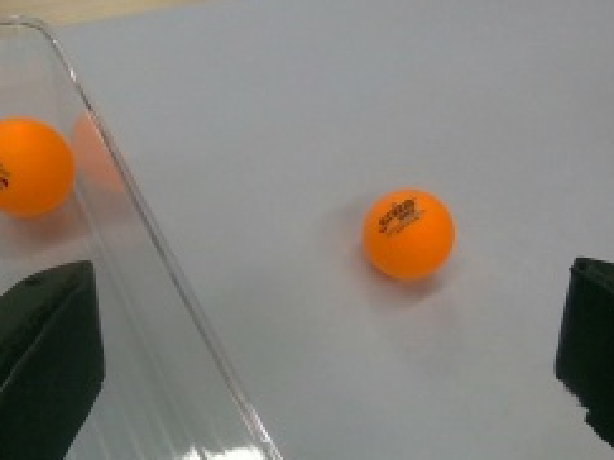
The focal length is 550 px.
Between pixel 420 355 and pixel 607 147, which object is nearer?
pixel 420 355

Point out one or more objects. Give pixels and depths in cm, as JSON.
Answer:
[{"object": "table ball", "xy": [410, 236], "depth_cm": 23.1}]

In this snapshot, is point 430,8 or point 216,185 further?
point 430,8

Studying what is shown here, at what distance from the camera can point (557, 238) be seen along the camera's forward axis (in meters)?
0.295

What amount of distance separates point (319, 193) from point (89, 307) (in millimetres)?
205

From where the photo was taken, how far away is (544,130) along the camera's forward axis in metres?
0.351

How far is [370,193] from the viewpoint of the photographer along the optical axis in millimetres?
289

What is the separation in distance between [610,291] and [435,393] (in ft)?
0.538

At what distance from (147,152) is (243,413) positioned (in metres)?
0.181

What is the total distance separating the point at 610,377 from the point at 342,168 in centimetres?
22.9

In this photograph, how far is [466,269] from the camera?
27.0 centimetres

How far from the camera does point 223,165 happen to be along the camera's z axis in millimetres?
280

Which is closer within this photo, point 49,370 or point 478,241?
point 49,370

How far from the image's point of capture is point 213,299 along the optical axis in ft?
0.761

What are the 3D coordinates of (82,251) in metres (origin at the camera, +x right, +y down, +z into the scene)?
(-0.098, 0.009, 0.233)

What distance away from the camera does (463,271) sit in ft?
0.884

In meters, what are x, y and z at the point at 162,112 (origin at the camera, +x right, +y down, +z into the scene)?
(-0.078, -0.063, 0.295)

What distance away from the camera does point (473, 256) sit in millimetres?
277
